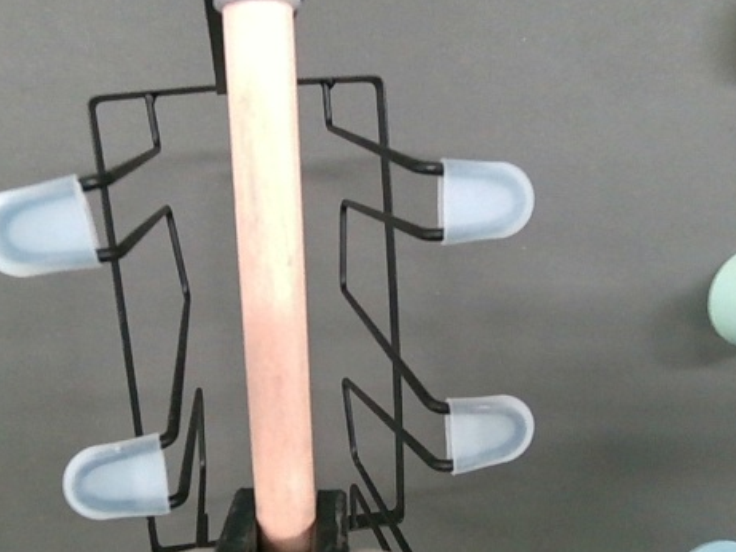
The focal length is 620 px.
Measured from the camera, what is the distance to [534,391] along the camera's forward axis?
0.441 meters

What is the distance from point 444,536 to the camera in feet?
1.475

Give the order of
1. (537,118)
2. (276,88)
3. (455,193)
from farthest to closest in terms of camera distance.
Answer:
(537,118)
(455,193)
(276,88)

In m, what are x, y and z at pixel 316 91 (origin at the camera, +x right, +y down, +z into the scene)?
(-0.033, -0.115, 0.395)

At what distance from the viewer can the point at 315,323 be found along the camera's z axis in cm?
41.5

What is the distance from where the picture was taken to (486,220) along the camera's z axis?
0.495 ft

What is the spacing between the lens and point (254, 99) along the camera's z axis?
0.116 metres

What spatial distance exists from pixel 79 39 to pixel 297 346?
336 mm

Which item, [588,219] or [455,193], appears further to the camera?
[588,219]

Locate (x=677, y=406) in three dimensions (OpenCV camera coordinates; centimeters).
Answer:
(22.4, 9.5, 45.4)

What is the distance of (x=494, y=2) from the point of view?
401 mm

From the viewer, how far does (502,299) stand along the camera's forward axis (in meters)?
0.428

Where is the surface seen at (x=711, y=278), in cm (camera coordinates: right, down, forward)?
(23.8, 0.2, 44.4)

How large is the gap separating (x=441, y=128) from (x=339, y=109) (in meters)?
0.067

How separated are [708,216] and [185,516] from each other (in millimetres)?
419

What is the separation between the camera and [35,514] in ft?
1.346

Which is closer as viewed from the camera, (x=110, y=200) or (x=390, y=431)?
(x=110, y=200)

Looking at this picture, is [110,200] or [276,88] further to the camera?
[110,200]

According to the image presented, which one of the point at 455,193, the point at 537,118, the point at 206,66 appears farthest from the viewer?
the point at 537,118

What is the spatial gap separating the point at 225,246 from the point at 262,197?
29.4cm

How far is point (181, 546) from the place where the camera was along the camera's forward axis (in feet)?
1.380

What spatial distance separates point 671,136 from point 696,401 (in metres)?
0.189

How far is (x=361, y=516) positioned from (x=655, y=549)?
0.262m
